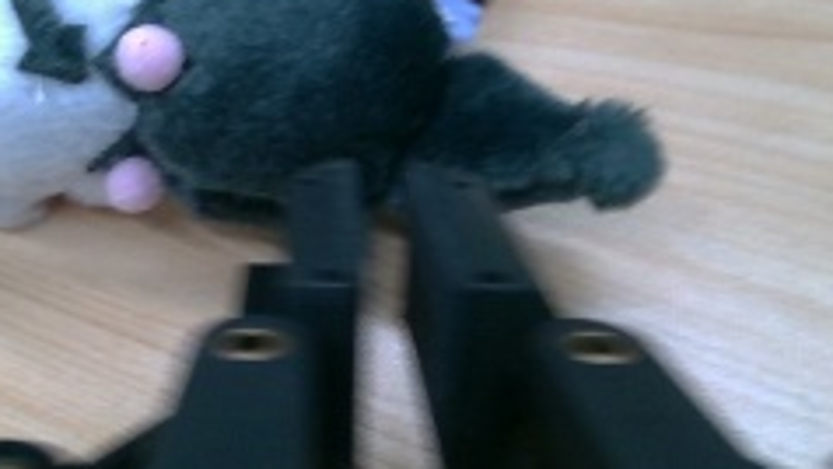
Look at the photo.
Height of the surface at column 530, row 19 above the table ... 0 mm.
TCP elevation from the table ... 31 mm.
